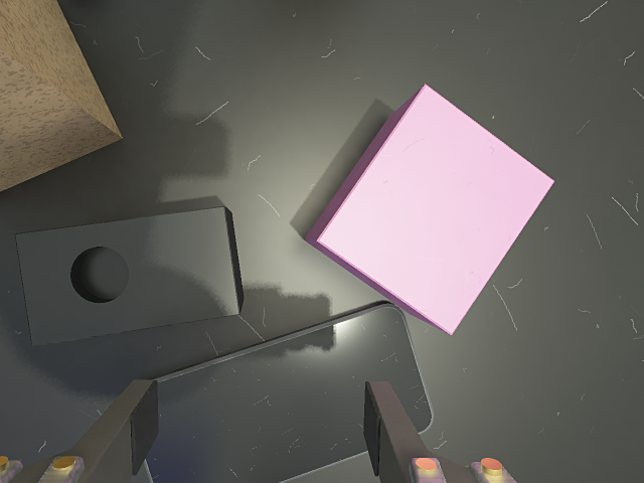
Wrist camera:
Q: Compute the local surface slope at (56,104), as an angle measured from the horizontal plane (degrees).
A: 90°
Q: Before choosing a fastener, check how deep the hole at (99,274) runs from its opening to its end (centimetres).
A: 1 cm
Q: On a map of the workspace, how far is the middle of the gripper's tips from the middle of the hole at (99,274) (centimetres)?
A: 8 cm
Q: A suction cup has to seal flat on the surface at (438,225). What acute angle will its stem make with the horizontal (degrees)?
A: 90°
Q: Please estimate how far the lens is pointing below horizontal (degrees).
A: 82°
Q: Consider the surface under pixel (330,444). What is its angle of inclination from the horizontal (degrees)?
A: 0°
